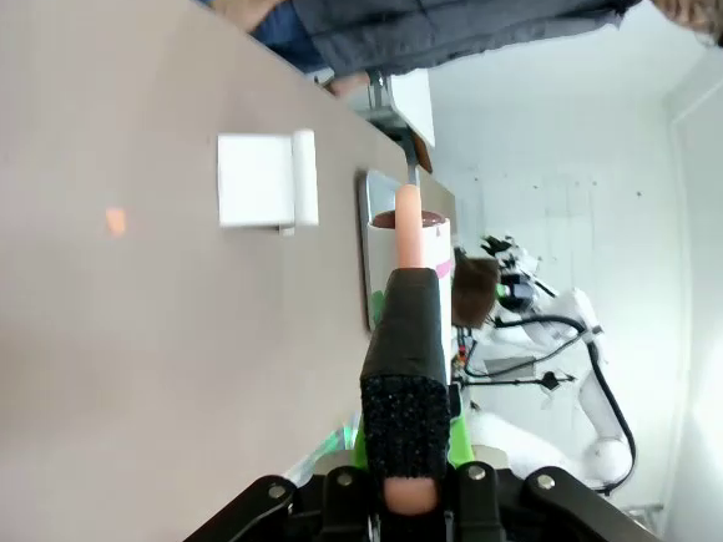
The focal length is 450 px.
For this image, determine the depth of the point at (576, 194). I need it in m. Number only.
3.49
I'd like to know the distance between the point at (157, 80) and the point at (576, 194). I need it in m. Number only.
3.72
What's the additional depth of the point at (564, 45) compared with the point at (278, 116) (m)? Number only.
1.93
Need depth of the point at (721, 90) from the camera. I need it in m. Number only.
2.08
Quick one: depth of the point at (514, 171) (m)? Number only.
3.68
